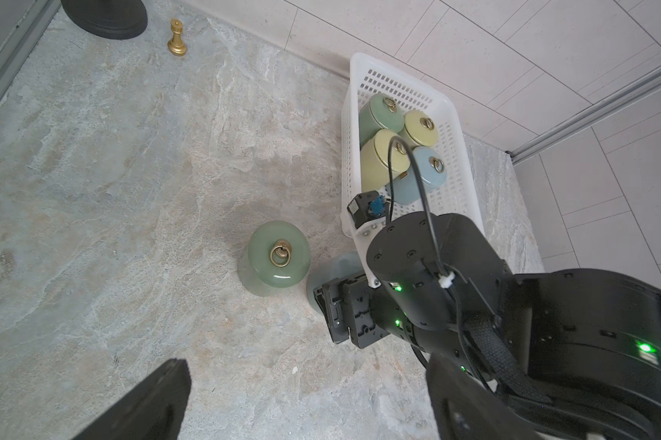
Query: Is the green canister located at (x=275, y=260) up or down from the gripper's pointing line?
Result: Go down.
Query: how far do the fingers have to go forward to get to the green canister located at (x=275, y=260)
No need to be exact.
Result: 0.18 metres from the fingertips.
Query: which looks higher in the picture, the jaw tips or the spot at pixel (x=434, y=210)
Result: In the picture, the spot at pixel (x=434, y=210) appears higher than the jaw tips.
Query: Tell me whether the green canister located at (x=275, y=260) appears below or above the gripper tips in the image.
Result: In the image, the green canister located at (x=275, y=260) is above the gripper tips.
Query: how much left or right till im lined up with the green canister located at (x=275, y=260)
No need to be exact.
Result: 0.04 metres to the left, approximately.
